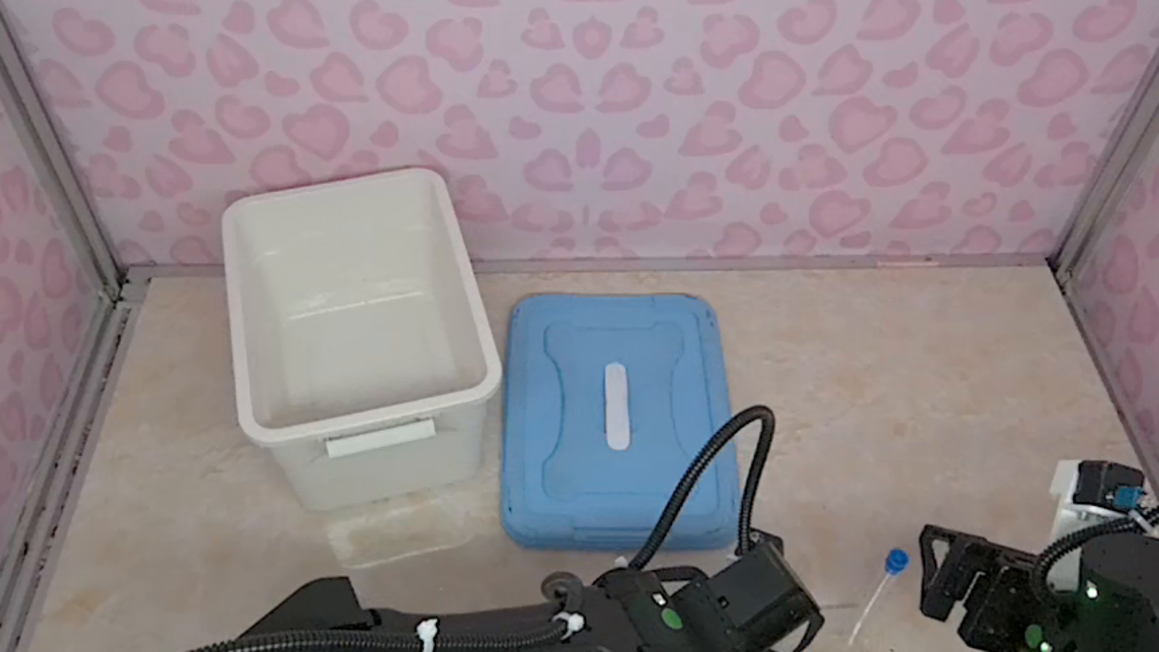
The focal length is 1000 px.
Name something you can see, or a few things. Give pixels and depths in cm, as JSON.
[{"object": "white plastic storage bin", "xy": [361, 346], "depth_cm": 115.4}]
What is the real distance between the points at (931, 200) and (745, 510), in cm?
60.8
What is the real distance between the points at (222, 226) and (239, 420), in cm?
25.6
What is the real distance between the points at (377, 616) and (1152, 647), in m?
0.409
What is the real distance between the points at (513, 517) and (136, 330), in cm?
52.8
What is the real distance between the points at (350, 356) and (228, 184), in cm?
24.8
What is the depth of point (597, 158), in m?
1.152
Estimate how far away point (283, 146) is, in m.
1.135
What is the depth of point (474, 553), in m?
0.993
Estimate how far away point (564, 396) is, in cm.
109.3
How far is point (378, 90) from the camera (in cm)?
108.2
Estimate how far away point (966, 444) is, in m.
1.069
